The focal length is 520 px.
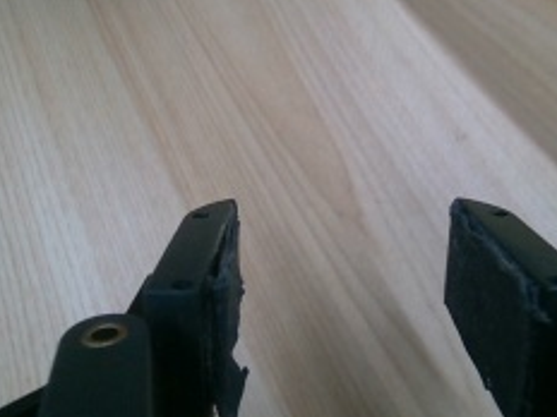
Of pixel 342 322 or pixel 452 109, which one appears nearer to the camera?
pixel 342 322

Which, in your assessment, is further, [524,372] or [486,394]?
[486,394]

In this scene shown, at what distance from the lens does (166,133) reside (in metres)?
0.15

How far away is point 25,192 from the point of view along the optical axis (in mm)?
152

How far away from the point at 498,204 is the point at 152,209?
9.2 cm

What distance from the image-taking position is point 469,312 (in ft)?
0.28

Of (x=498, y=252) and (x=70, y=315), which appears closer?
(x=498, y=252)

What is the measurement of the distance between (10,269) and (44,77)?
6.6 cm

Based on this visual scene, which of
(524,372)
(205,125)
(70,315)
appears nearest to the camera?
(524,372)

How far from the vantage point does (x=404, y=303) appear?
12.4 cm

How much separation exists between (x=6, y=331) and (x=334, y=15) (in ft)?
0.44

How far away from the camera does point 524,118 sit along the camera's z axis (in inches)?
5.64

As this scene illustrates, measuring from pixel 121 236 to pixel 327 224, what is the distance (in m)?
0.06

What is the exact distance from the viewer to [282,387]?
0.391 feet

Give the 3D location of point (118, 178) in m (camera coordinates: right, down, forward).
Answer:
(-0.045, -0.009, 0.150)

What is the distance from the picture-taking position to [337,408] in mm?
116

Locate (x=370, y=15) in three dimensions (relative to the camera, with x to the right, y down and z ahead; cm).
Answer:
(3.0, -6.3, 16.7)

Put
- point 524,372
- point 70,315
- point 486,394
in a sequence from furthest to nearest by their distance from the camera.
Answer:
point 70,315, point 486,394, point 524,372

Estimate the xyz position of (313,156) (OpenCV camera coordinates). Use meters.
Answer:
(0.010, -0.014, 0.146)

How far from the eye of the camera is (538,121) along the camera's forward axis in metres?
0.14

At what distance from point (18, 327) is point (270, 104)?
90 millimetres

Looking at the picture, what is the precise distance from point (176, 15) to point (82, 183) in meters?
0.07

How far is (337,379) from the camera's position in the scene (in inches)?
4.66
